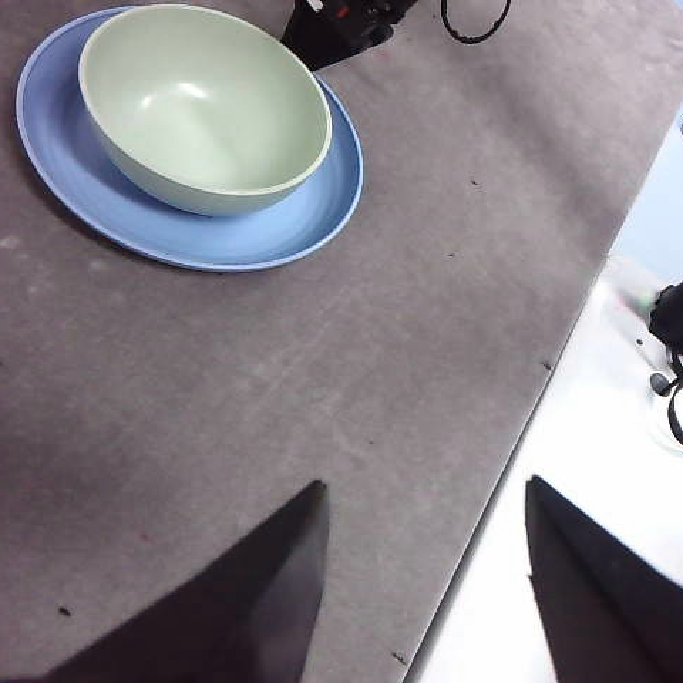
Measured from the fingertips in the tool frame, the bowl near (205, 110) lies 150 mm to the left, 65 mm up and 354 mm forward.
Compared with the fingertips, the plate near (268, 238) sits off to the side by 102 mm to the left.
